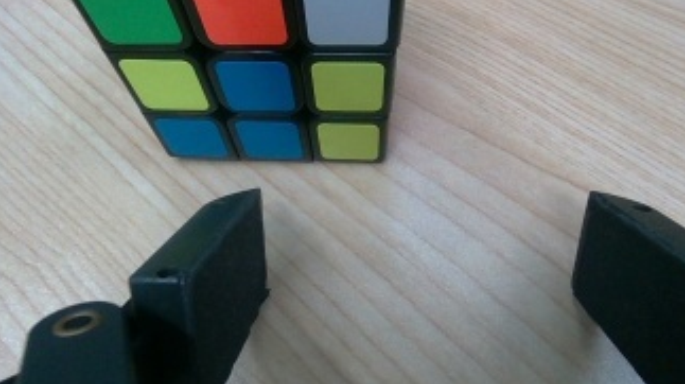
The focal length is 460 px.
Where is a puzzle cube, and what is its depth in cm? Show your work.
Pixel: (249, 35)
Edges: (107, 55), (395, 55)
Size in the image = 395 - 107 = 288 px
True size ≈ 5.3 cm
Depth = focal length * true size / size in the image = 460 * 5.3 / 288 = 8.5 cm
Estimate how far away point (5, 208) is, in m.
0.114
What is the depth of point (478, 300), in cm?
10.2
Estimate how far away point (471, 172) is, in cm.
11.8
